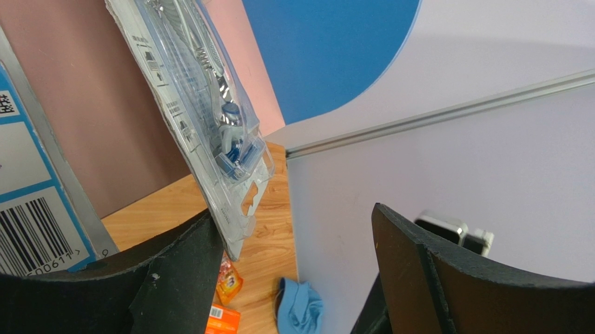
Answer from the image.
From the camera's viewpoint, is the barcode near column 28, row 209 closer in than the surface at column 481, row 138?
Yep
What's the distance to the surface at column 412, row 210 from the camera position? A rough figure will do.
Roughly 85 cm
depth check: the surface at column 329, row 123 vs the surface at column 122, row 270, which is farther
The surface at column 329, row 123
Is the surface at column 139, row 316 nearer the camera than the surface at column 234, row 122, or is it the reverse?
The surface at column 139, row 316
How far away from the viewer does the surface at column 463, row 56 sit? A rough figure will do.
Roughly 57 cm
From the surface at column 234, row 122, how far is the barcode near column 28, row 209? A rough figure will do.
Roughly 8 cm
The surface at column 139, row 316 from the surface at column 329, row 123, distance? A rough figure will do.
Roughly 82 cm
